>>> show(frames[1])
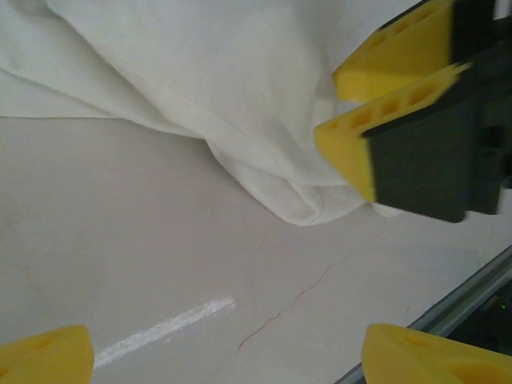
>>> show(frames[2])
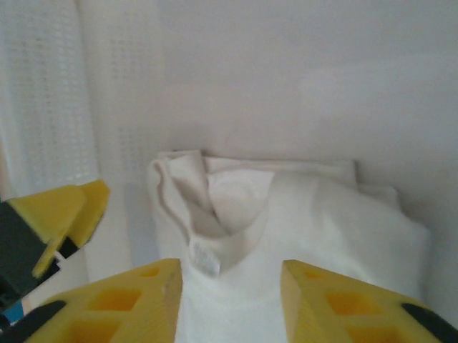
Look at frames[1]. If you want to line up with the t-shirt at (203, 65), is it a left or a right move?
Going by the photo, left.
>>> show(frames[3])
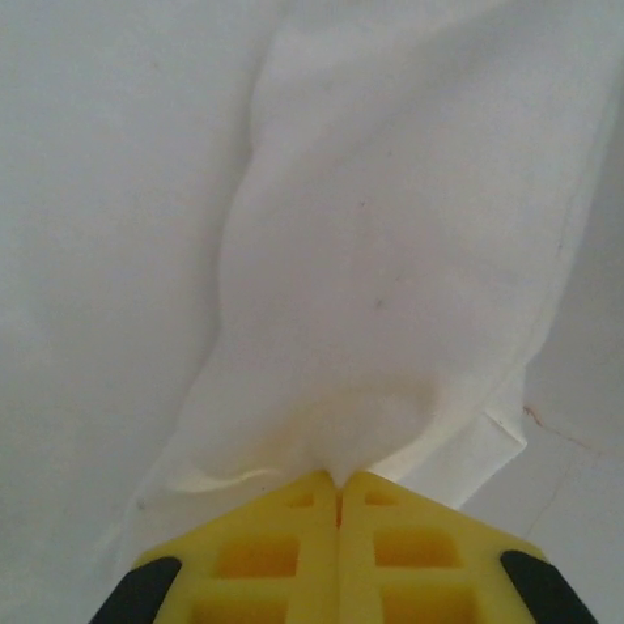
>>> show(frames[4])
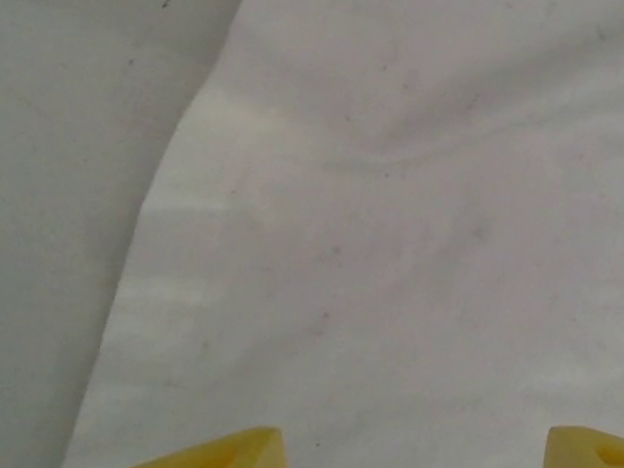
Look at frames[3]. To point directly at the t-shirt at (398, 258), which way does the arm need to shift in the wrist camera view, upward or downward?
Should be up.
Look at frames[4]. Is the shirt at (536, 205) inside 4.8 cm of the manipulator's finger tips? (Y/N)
N
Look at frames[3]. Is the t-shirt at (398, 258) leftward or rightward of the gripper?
Going by the photo, right.
